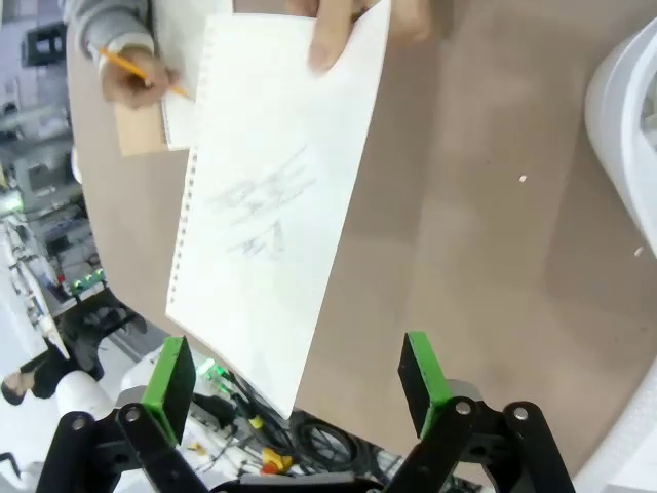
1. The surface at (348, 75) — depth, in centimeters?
17.6 cm
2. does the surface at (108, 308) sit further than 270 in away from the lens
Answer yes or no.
no
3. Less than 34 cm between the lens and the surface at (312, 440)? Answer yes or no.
no
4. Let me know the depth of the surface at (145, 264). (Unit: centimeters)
60.5 cm
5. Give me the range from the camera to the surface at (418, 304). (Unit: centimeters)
34.1 cm
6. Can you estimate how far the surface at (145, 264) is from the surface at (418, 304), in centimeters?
48.6 cm
